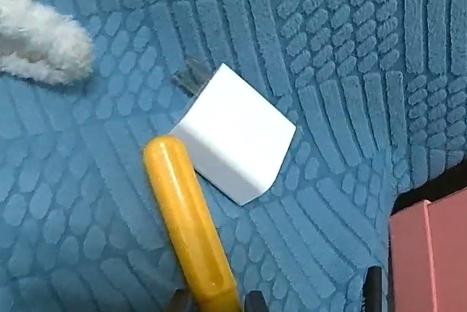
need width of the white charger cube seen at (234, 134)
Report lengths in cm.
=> 5.2 cm
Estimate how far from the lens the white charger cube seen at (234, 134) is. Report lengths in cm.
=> 19.5 cm
